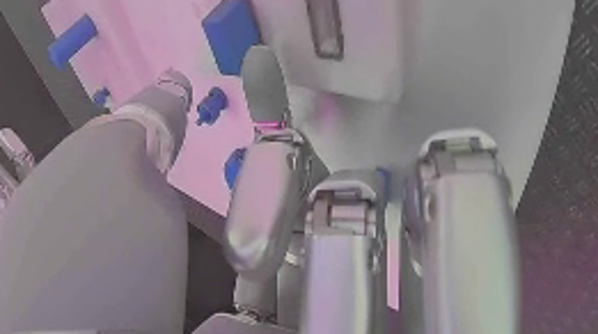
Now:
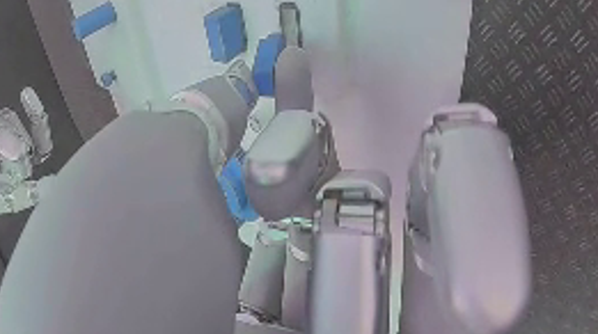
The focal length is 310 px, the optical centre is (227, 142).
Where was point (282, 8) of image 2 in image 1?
out of view
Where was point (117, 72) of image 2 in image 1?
[111, 88]
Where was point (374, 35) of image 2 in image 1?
[444, 15]
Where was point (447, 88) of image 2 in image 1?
[541, 78]
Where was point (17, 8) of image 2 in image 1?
[1, 32]
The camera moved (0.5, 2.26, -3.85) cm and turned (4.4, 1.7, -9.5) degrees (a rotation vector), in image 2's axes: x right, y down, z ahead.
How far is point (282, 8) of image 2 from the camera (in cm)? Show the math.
In image 1: out of view, so can't triangulate
Depth: about 13.7 cm
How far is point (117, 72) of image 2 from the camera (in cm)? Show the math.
In image 1: (111, 88)
Lens distortion: too large to triangulate
Depth: about 31.4 cm
